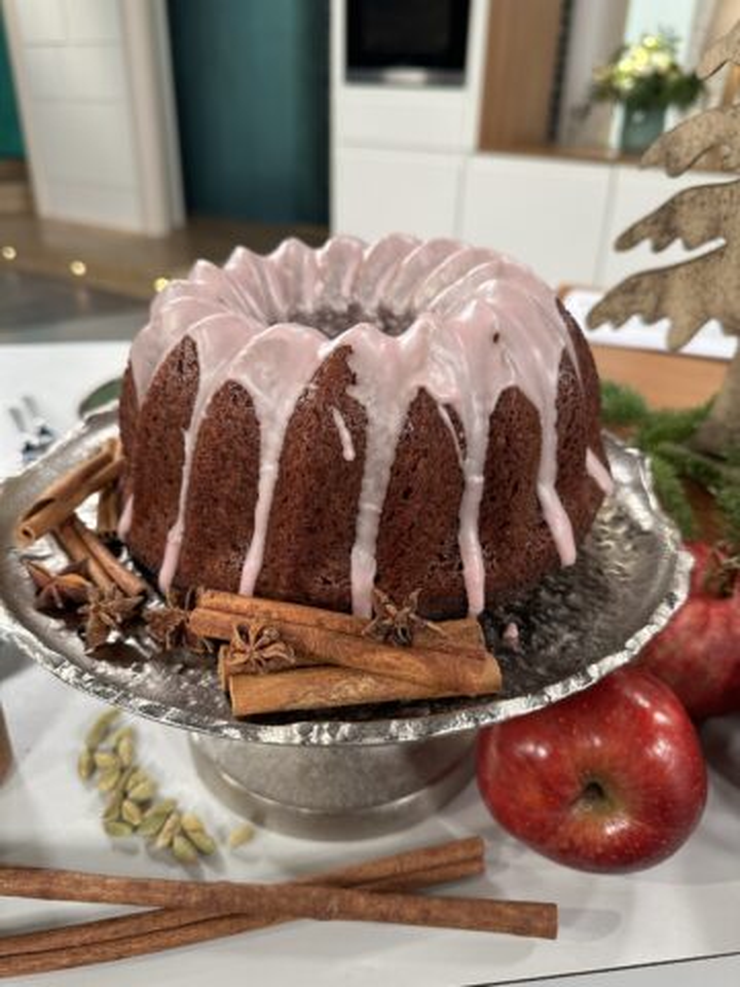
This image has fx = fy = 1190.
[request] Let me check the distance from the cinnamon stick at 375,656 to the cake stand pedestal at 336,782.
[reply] 9.4 centimeters
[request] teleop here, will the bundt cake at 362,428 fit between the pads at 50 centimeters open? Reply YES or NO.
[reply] YES
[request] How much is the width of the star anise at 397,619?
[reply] 2.9 centimeters
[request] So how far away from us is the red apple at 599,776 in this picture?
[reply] 50.8 centimeters
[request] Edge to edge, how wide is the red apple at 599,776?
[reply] 7.8 centimeters
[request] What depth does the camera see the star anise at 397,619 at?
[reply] 48.7 centimeters
